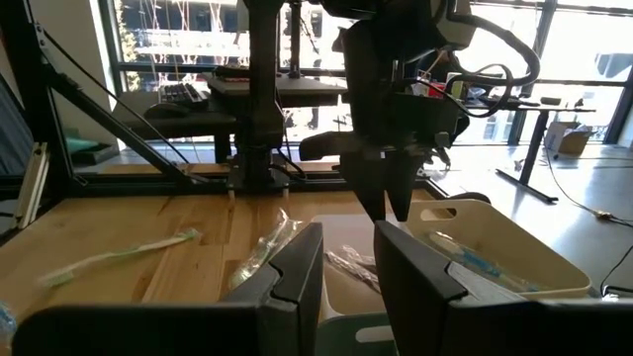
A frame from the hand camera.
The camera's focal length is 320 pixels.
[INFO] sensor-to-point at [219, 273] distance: 1.4 feet
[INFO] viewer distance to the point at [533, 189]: 9.5 feet
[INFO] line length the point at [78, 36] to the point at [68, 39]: 0.3 feet
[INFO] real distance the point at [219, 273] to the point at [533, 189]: 10.5 feet
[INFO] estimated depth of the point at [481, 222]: 1.5 feet
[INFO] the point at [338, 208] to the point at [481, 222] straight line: 0.8 feet
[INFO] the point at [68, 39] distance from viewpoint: 9.1 feet
